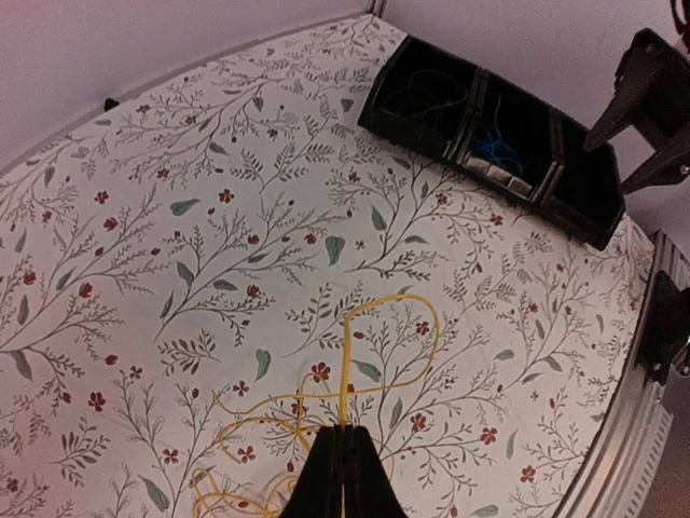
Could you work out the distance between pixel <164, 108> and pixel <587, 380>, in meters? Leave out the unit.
0.611
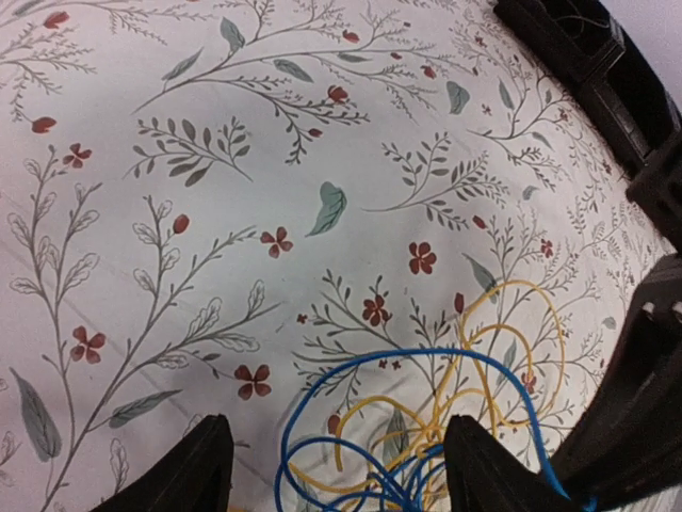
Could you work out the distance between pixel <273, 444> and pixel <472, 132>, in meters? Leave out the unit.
0.203
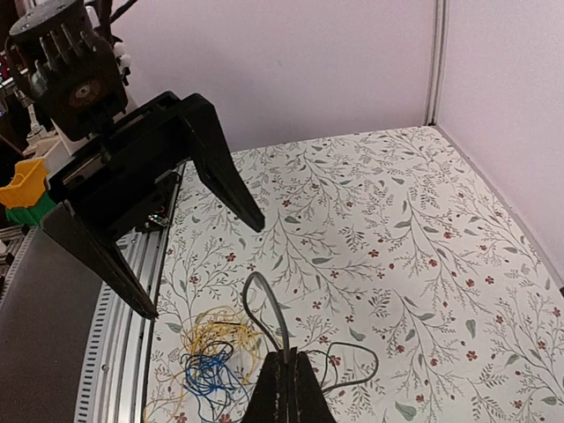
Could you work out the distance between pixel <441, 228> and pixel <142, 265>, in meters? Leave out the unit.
0.575
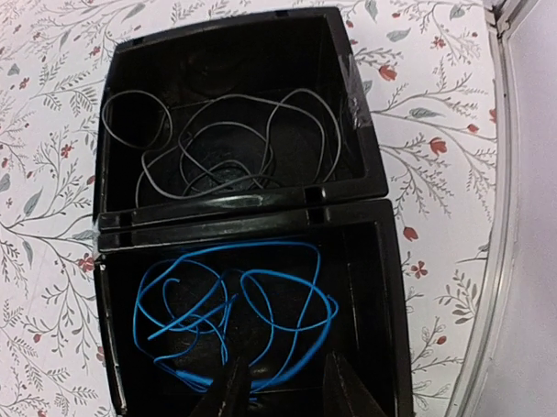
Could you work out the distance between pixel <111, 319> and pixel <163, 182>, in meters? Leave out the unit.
0.103
